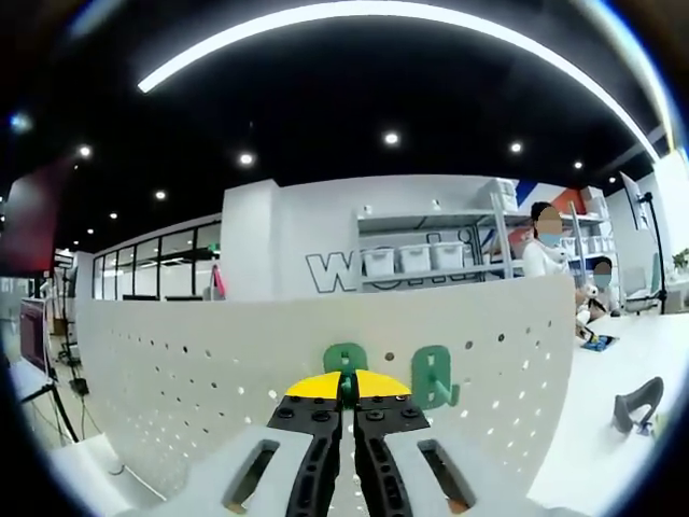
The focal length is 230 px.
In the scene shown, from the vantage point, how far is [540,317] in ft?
0.392

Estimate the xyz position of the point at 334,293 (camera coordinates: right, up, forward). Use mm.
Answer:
(-155, -306, 2560)

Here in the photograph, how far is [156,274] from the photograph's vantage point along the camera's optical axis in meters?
3.282

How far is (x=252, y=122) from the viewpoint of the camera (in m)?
1.996

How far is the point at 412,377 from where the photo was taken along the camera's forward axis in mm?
124

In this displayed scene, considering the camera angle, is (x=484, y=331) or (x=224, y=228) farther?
(x=224, y=228)

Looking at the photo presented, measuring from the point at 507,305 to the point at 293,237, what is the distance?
2693mm

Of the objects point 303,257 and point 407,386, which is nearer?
point 407,386

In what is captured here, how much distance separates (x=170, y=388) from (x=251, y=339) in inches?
4.53

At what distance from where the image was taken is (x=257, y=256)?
2403 mm

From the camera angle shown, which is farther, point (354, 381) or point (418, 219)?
point (418, 219)

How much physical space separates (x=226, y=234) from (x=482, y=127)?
341.4 centimetres

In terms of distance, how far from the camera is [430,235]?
2585 millimetres

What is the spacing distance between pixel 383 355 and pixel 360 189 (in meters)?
2.790

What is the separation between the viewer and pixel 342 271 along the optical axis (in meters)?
2.588

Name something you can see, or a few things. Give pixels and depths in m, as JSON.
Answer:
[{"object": "green hook", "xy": [346, 364], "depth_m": 0.125}, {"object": "white pegboard", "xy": [194, 366], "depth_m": 0.136}]

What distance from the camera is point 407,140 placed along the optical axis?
2.430 m

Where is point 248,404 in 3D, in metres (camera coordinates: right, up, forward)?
(-0.071, -0.099, 0.130)
